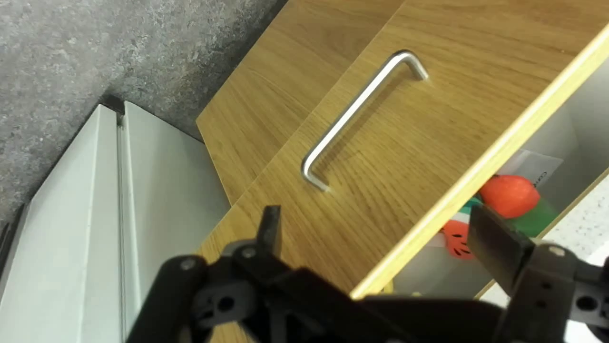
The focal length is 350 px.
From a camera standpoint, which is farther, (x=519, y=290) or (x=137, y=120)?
(x=137, y=120)

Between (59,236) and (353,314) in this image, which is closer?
(353,314)

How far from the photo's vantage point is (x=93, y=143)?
65.3 cm

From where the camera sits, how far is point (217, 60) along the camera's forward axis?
0.939m

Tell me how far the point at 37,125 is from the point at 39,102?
6.0 centimetres

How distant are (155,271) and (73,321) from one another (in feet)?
0.353

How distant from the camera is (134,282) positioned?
401 mm

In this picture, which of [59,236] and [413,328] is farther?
[59,236]

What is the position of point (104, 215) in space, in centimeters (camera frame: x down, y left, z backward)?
(6.0, 27.7, -47.9)

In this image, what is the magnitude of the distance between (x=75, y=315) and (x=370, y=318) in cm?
36.9

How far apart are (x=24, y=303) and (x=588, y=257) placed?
636 millimetres

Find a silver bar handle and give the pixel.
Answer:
(352, 111)

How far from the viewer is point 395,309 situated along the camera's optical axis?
0.299 feet

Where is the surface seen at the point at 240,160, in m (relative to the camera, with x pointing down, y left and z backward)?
(-0.022, 0.121, -0.640)

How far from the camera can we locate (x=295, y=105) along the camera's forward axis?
1.958 feet

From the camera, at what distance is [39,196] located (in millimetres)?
776

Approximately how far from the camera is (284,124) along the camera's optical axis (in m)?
0.593

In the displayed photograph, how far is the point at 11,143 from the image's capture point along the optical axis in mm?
856
